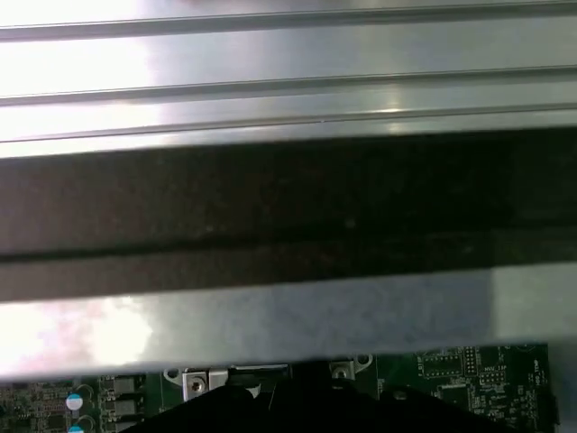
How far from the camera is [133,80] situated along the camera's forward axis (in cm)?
20.6

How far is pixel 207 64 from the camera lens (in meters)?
0.21

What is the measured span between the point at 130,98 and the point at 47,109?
4.9 cm

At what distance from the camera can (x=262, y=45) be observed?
207mm

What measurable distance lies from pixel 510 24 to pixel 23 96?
11.46 inches

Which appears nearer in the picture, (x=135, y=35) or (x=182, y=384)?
(x=182, y=384)

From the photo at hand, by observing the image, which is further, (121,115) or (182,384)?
(121,115)

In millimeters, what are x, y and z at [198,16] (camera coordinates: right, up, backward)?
(-51, 118, -205)

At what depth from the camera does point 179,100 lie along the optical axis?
0.21 meters

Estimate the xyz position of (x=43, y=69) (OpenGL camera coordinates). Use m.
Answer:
(-0.140, 0.087, -0.204)

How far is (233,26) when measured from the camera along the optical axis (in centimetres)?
20.6

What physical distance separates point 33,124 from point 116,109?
0.162 ft

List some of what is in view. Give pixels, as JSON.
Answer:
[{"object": "case wall", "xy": [288, 208]}]

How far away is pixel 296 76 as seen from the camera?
208mm

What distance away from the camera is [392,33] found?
0.21 m

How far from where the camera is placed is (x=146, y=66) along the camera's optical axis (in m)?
0.21

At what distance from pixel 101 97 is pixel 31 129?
45 millimetres
